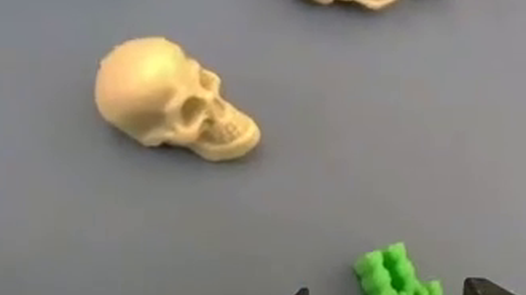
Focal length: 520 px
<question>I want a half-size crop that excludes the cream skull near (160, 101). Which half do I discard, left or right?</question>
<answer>left</answer>
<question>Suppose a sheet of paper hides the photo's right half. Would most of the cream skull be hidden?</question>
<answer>no</answer>
